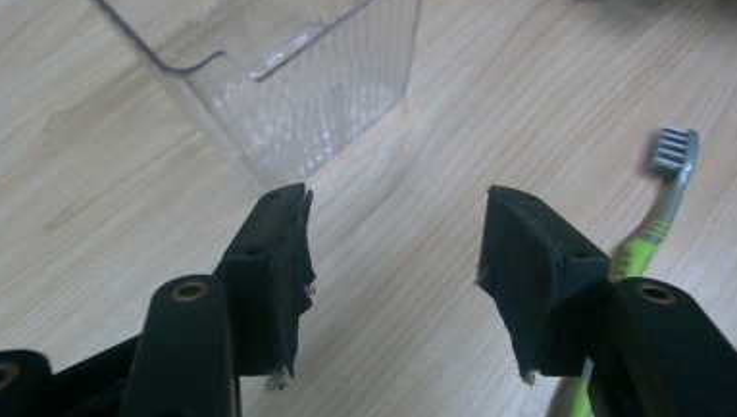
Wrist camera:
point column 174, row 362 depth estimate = 56 millimetres
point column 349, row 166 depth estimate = 219 millimetres
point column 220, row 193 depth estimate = 215 millimetres
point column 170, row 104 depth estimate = 237 millimetres
